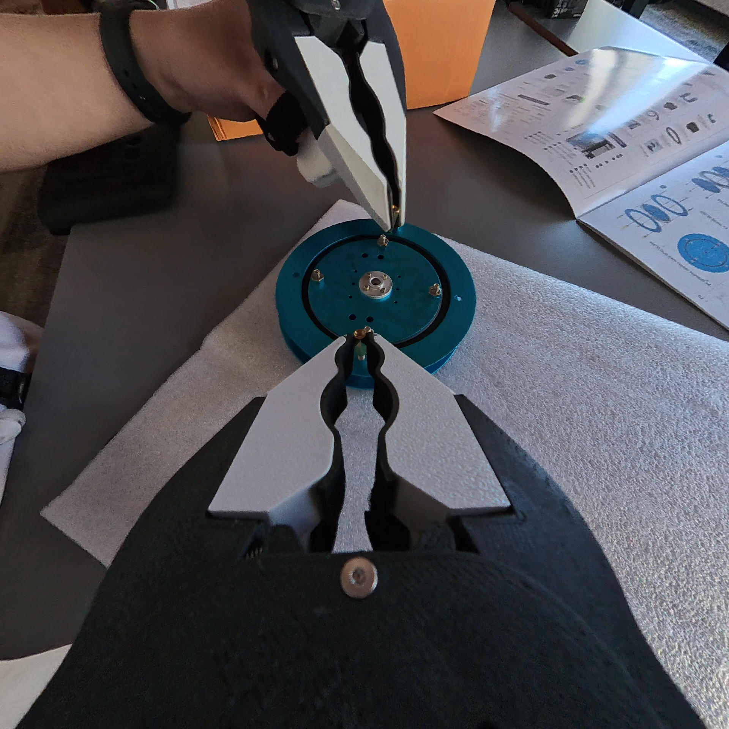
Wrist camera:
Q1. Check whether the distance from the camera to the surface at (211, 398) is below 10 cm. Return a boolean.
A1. false

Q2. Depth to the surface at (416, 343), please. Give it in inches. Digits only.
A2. 7

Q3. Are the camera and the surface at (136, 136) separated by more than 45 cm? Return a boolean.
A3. false

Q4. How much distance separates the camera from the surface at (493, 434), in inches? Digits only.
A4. 3

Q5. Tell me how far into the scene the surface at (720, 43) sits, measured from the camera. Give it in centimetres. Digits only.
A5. 207

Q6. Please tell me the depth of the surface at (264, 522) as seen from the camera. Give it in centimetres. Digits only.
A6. 6

